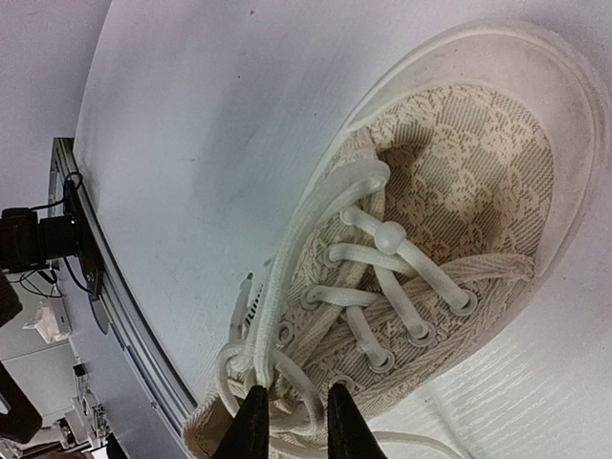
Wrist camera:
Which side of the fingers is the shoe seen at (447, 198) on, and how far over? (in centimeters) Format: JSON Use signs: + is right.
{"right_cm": 4.7}

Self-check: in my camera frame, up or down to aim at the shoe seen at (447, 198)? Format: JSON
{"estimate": "up"}

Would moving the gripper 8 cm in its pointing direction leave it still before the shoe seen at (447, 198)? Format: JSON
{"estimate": false}

